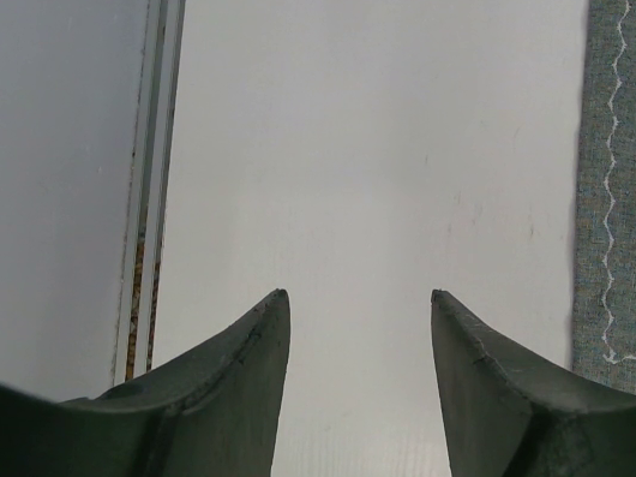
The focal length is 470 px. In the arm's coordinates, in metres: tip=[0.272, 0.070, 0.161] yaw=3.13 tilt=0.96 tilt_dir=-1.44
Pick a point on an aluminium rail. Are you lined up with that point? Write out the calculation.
Aluminium rail: at (159, 136)
Spot straight below the gripper: (412, 288)
Offset right in the picture ≈ -0.205 m
Offset up in the picture ≈ 0.124 m
Picture right, in the arm's axes = (cos(yaw), sin(yaw)) = (cos(3.13), sin(3.13)) = (-1.000, 0.012)
Picture up, in the arm's axes = (-sin(yaw), cos(yaw)) = (-0.012, -1.000)
Move = offset right * picture right + offset up * picture up = -0.205 * (-1.000, 0.012) + 0.124 * (-0.012, -1.000) = (0.204, -0.126) m
New position = tip + move = (0.272, 0.070) + (0.204, -0.126) = (0.476, -0.056) m
Length of the move = sqrt(0.204^2 + (-0.126)^2) = 0.240 m
Lined up (within 0.02 m)? 0.240 >= 0.02, so no
